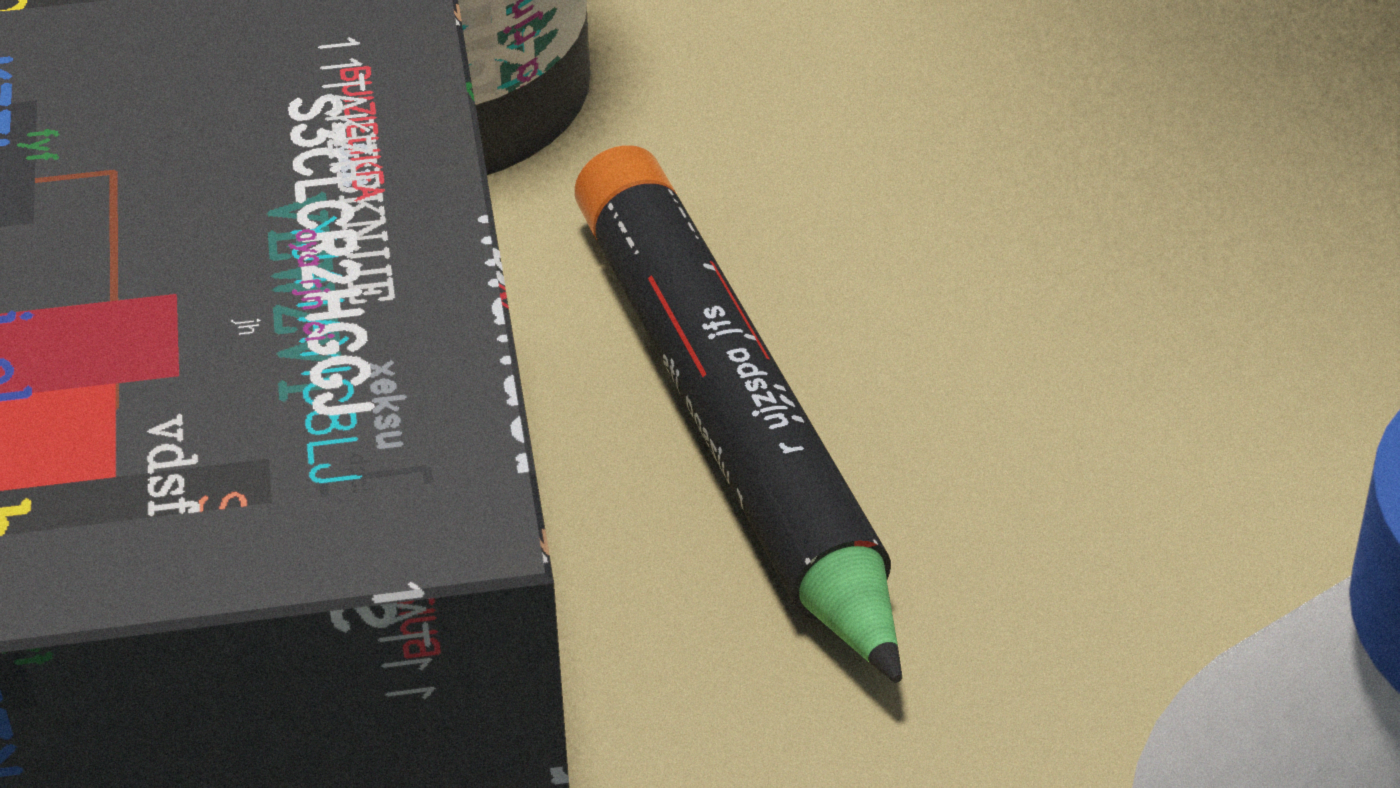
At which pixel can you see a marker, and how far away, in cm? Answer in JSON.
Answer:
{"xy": [742, 403], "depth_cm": 39.6}

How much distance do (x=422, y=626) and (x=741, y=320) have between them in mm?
135

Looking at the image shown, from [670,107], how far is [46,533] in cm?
20.4

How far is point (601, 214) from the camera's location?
43.4 cm

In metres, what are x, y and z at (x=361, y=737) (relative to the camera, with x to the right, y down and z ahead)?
(-0.036, 0.037, 0.295)

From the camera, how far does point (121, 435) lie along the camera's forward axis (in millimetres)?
300

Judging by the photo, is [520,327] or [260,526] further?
[520,327]

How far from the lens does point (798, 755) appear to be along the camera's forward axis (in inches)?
14.45

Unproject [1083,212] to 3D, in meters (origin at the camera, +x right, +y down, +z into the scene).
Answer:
(0.062, -0.030, 0.450)

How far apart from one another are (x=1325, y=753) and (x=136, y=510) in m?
0.133

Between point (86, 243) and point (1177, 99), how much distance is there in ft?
0.706

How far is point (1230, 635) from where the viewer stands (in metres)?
0.381

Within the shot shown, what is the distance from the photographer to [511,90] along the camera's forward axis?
451 mm

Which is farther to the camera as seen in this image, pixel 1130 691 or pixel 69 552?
pixel 1130 691

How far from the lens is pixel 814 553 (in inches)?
14.78

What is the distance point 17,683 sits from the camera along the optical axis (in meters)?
0.281

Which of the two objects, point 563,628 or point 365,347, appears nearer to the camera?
point 365,347

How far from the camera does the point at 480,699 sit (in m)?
0.294
